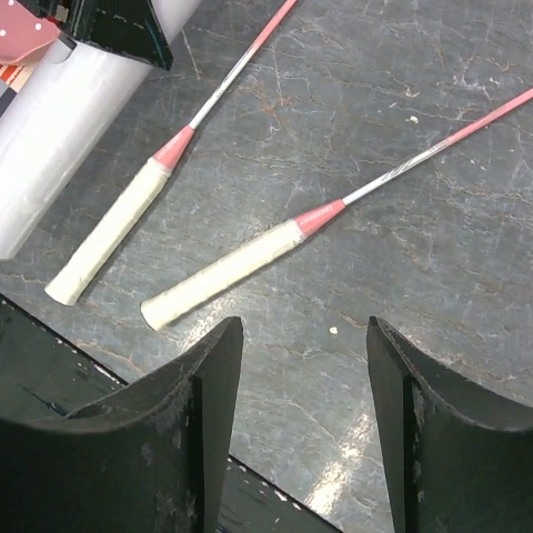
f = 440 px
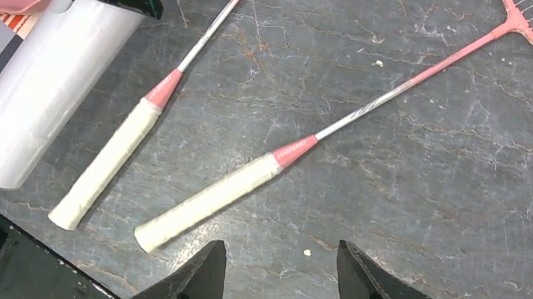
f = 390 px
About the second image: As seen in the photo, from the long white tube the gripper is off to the right.
